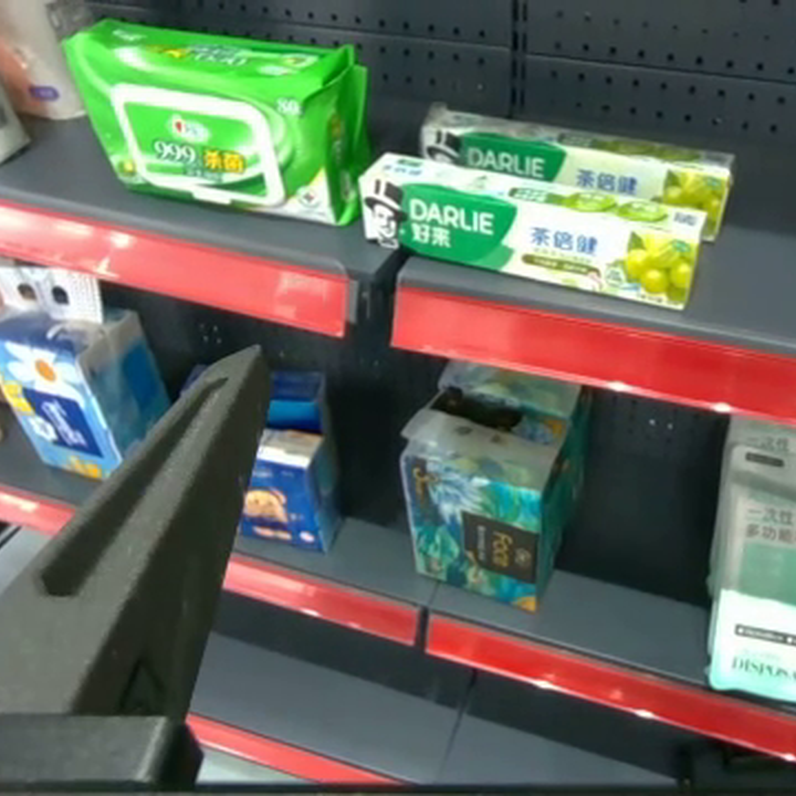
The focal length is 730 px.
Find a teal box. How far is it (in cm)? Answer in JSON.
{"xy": [74, 365], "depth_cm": 67.7}
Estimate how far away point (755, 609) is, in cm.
65.9
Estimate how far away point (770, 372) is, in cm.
41.3
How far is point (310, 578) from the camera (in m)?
0.72
